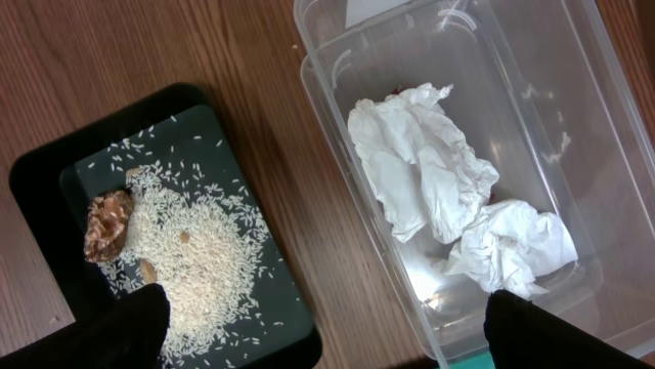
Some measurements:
How much approach distance remains between the fingertips and the black tray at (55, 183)? [centimeters]
Answer: 21.0
From the wrist camera, does the black tray show up left or right of the gripper?
Answer: left
